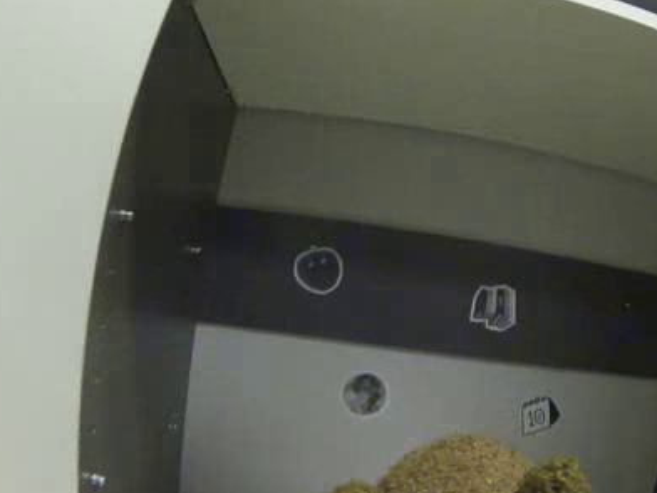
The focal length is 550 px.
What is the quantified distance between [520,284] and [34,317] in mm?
412

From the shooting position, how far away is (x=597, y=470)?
1.441 ft

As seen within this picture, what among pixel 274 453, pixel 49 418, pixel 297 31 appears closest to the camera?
pixel 49 418

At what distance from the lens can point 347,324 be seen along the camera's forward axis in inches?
18.41

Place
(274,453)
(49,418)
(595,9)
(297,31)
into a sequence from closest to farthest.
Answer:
(49,418) → (595,9) → (297,31) → (274,453)

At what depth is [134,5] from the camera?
0.650 ft

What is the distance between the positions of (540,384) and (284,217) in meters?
0.295

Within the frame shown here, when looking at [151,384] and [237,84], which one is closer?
[151,384]

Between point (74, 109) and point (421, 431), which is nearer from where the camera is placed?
point (74, 109)

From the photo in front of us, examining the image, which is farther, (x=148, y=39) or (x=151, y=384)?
(x=151, y=384)

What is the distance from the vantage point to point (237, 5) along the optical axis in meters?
0.317

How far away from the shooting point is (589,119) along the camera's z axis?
0.397 m

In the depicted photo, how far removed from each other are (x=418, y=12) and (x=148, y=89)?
0.545 feet

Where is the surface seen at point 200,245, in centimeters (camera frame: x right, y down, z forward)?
(-10.9, -0.3, 44.7)

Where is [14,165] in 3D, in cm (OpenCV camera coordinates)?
(-9.6, -3.3, 14.4)

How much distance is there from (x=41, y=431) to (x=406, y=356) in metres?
0.346

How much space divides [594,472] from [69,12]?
56.7cm

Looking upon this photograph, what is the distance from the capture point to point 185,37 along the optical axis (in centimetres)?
31.5

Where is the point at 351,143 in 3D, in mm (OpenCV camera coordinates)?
(20, -111, 496)

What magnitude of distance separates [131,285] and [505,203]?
1.124 ft

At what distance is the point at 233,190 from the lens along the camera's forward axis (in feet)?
1.608

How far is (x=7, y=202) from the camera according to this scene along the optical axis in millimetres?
143

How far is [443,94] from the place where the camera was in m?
0.415
